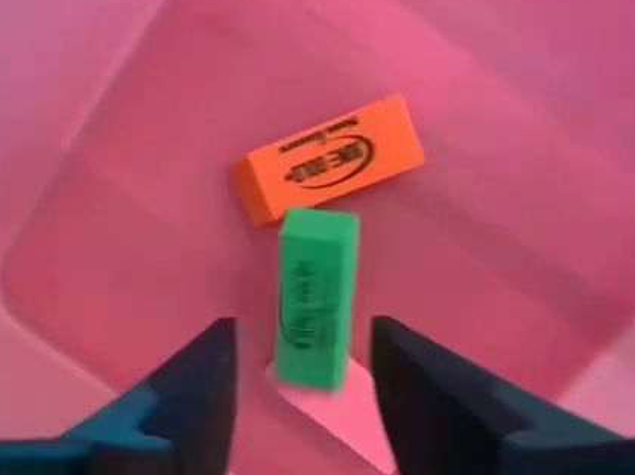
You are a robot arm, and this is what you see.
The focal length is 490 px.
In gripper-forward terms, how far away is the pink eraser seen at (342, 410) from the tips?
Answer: 26 mm
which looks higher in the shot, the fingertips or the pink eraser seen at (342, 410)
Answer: The fingertips
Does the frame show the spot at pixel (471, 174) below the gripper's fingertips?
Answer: No
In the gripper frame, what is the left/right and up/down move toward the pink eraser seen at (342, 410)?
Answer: Right 13 mm and down 41 mm
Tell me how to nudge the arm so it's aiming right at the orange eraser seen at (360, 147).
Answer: Right 16 mm and up 35 mm
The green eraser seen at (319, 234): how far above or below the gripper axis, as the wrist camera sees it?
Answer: Up 16 mm
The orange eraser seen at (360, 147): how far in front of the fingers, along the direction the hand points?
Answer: 40 mm
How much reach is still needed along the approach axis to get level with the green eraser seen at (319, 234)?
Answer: 24 mm
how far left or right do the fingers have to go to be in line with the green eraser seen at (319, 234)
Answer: Right 4 mm
